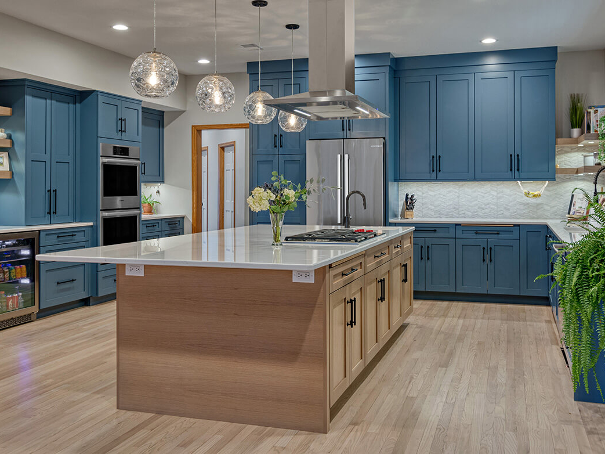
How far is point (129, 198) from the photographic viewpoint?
22.1 ft

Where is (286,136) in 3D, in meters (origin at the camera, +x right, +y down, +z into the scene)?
(-0.19, -1.09, 6.93)

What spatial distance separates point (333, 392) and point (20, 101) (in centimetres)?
438

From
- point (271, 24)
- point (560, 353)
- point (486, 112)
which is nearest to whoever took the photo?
point (560, 353)

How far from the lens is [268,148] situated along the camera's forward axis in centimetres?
703

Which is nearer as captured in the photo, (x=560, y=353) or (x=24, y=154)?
(x=560, y=353)

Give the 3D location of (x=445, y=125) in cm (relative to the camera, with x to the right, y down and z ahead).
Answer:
(165, -118, 667)

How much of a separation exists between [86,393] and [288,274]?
158 centimetres

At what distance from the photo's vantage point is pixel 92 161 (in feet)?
20.4

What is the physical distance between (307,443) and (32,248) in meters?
3.86

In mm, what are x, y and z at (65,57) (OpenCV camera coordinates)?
(-2380, -1701, 5872)

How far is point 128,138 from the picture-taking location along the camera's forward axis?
6.73m

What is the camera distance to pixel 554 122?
6279 mm

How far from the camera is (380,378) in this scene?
12.4ft

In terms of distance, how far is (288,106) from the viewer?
13.7ft

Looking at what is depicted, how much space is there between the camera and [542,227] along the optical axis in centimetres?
612

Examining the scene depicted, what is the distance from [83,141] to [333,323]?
4.38 meters

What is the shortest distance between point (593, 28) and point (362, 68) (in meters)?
2.38

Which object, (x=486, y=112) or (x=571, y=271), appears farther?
(x=486, y=112)

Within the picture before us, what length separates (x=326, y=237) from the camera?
387 centimetres

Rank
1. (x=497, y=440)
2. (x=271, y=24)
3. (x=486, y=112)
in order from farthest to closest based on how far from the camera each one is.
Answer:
(x=486, y=112) > (x=271, y=24) > (x=497, y=440)

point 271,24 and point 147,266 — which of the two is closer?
point 147,266

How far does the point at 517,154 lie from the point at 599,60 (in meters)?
1.41
